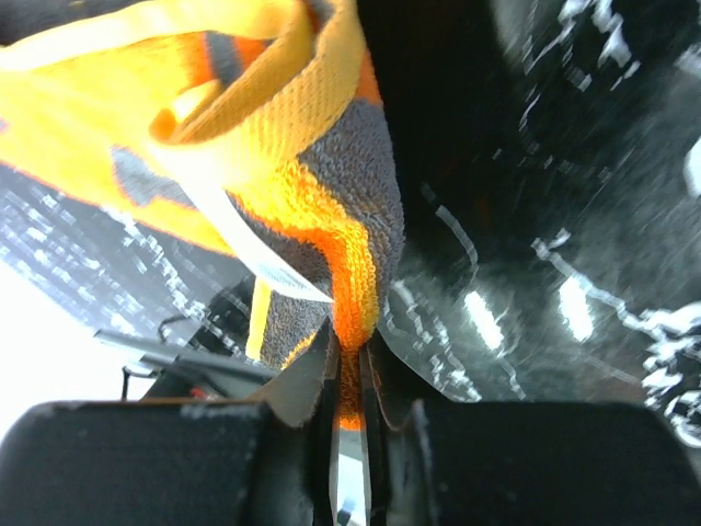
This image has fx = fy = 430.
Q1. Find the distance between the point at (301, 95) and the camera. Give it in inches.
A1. 3.8

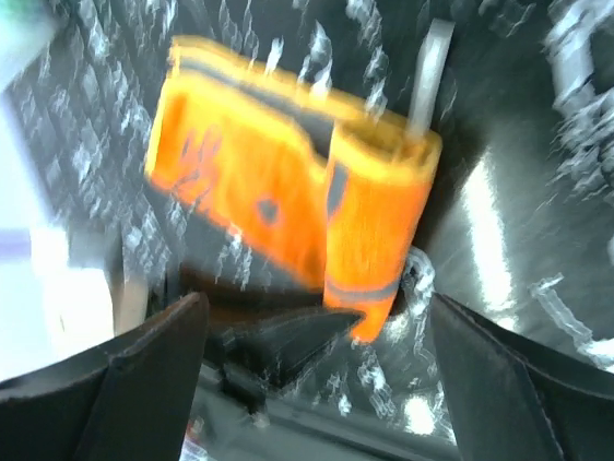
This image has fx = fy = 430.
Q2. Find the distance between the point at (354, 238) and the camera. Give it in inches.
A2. 9.1

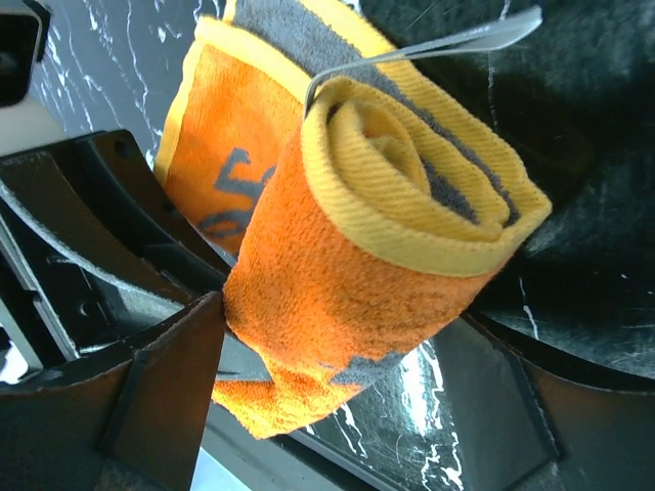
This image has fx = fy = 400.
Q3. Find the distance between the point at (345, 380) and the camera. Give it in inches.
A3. 4.9

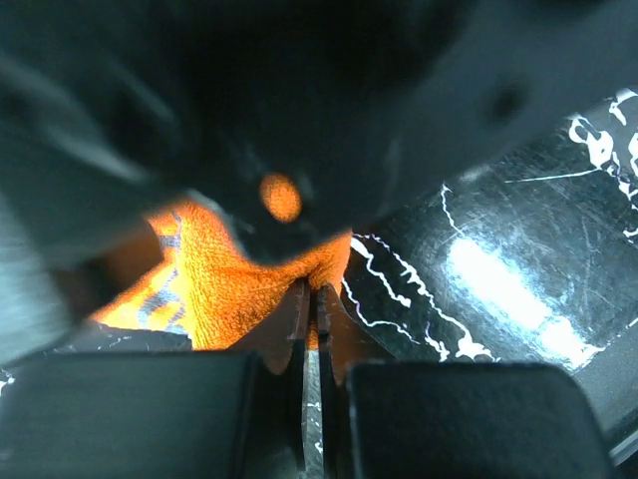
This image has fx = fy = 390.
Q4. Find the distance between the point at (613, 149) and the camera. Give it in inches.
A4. 5.5

